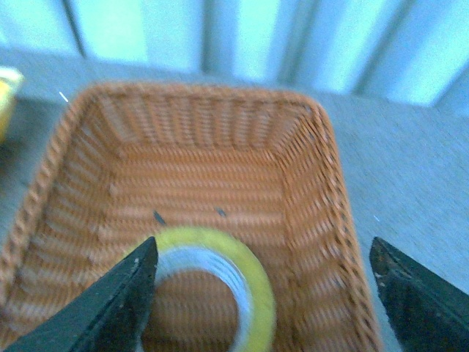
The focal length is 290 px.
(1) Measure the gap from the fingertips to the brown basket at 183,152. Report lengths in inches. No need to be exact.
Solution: about 8 inches
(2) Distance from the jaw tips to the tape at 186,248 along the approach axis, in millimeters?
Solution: about 101 millimeters
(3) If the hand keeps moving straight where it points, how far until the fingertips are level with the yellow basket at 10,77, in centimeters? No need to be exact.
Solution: about 25 centimeters
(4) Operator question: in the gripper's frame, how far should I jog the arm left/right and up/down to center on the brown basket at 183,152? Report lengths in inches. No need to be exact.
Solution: 2 inches left / 2 inches down
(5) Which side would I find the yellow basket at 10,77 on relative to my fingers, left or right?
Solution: left
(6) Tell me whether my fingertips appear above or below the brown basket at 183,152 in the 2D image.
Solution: below
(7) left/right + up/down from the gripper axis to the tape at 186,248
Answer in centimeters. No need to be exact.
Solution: 5 centimeters left / 10 centimeters down
